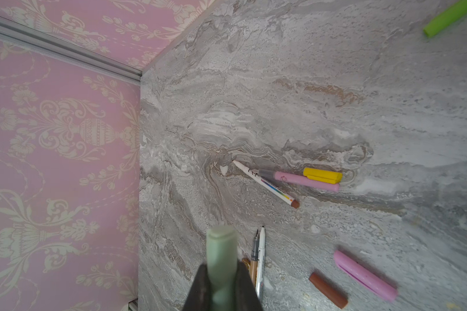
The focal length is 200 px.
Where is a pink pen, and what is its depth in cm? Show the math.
Pixel: (284, 176)
Edges: (257, 171), (339, 188)
Span in the image = sqrt((339 - 257)^2 + (188 - 171)^2) = 84 px
True span: about 11.0 cm
Distance from the camera = focal length * true span / span in the image = 200 * 11.0 / 84 = 26.2 cm
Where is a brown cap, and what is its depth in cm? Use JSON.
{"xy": [334, 296], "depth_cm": 22.4}
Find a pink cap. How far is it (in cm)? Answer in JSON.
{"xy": [381, 288], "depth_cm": 19.5}
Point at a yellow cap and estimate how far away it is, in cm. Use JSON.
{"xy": [321, 175], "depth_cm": 23.9}
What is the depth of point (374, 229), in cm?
21.0
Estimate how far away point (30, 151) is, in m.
0.509
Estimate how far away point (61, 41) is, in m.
0.548
